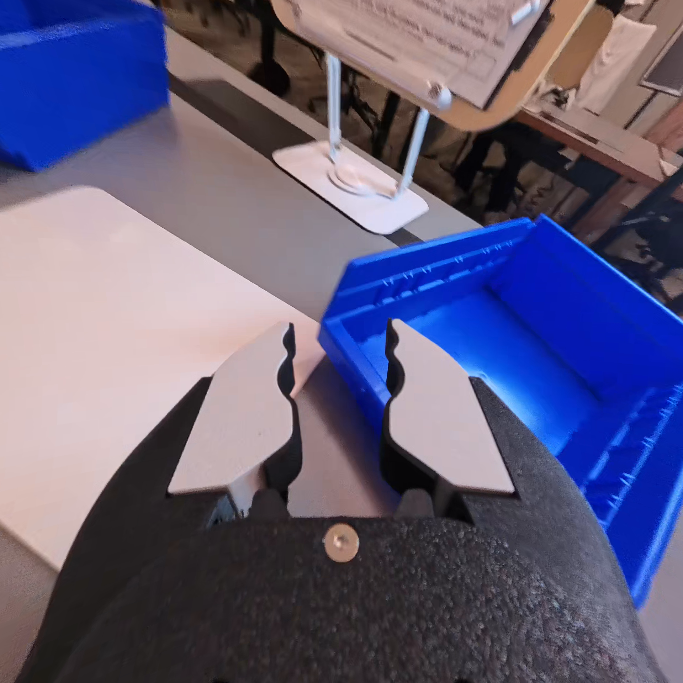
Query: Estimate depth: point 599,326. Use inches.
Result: 12.4 in
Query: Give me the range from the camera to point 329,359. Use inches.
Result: 10.5 in
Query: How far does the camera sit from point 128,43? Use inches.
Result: 14.3 in
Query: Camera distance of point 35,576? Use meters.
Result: 0.149 m
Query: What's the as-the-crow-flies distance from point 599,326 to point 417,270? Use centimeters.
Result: 23.3 cm
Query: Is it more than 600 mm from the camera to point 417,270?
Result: no
